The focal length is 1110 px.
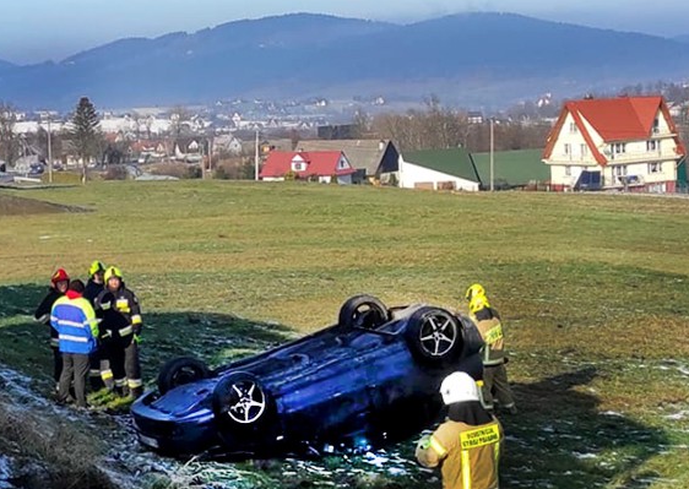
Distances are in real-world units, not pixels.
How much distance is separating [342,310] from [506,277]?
14.8 m

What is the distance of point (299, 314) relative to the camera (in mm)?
21805

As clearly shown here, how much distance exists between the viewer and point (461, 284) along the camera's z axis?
87.0ft

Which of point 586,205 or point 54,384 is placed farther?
point 586,205

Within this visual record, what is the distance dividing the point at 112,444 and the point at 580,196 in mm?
49215

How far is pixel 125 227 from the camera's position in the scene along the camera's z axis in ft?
146

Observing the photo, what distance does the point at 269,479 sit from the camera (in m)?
11.3

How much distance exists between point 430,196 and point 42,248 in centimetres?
2664

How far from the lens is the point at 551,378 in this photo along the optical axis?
16.4m

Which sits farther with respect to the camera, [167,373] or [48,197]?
[48,197]

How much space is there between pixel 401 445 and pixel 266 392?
206 centimetres

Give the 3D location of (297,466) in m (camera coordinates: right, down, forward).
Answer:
(-0.49, 2.32, 11.60)

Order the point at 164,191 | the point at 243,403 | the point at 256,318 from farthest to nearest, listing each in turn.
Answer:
the point at 164,191, the point at 256,318, the point at 243,403

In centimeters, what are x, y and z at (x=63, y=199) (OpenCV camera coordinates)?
(-1551, -248, 6277)

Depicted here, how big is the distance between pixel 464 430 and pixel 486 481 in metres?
0.43

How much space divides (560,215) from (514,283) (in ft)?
72.1

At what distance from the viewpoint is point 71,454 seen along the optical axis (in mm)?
11020

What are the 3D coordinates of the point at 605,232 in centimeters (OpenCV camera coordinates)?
(960, -46, 4064)

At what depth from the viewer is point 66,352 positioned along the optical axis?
1384 cm

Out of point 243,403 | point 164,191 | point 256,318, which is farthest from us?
point 164,191

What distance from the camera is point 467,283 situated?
26.8 m

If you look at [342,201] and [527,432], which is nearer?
[527,432]

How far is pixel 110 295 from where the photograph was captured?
48.5 feet
